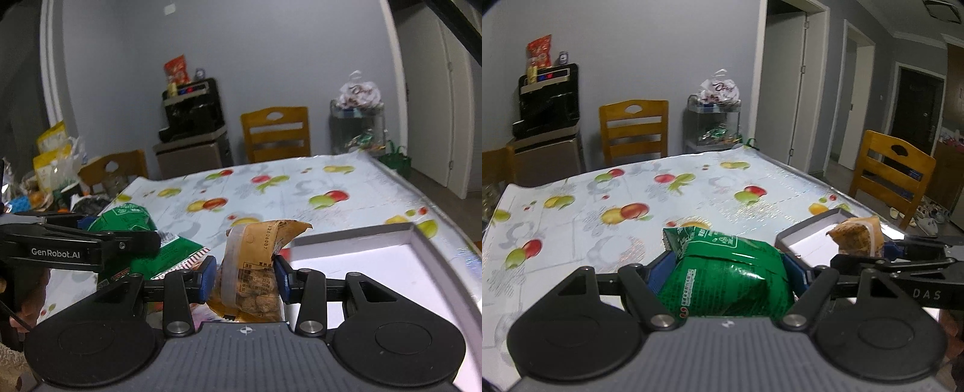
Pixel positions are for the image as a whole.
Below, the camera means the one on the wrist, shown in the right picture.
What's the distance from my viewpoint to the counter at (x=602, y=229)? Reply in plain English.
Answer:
In this image, the depth of the counter at (x=602, y=229) is roughly 368 mm.
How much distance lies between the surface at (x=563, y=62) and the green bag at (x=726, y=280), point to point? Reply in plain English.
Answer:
The green bag at (x=726, y=280) lies at a distance from the surface at (x=563, y=62) of about 1486 mm.
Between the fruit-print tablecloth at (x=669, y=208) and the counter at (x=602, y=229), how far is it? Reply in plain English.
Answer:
The Euclidean distance from the counter at (x=602, y=229) to the fruit-print tablecloth at (x=669, y=208) measures 142 mm.
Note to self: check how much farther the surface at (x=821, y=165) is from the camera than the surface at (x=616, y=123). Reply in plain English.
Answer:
The difference in camera distance, the surface at (x=821, y=165) minus the surface at (x=616, y=123), is 1504 mm.
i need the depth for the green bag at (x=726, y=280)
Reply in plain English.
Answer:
From the look of it, the green bag at (x=726, y=280) is 107 mm from the camera.
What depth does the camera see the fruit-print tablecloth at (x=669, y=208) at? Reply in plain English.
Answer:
The photo places the fruit-print tablecloth at (x=669, y=208) at a depth of 446 mm.
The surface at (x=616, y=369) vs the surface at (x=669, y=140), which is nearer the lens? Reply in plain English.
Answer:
Comparing the surface at (x=616, y=369) and the surface at (x=669, y=140), the smaller distance from the camera belongs to the surface at (x=616, y=369).
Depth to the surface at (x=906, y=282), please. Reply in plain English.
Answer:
The camera is separated from the surface at (x=906, y=282) by 100 mm.
